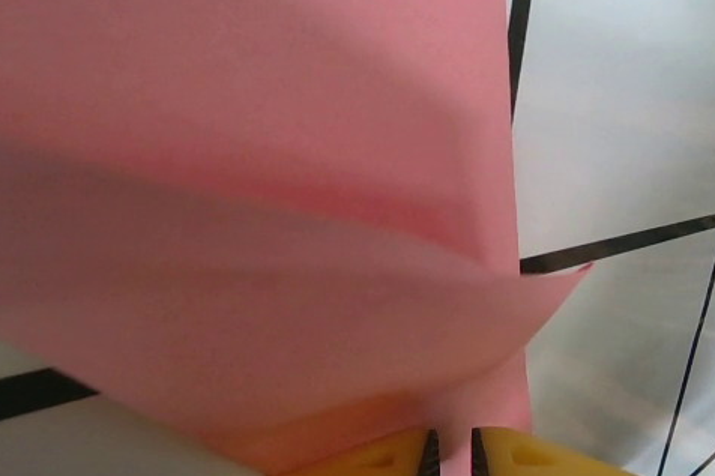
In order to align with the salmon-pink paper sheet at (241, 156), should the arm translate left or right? Left.
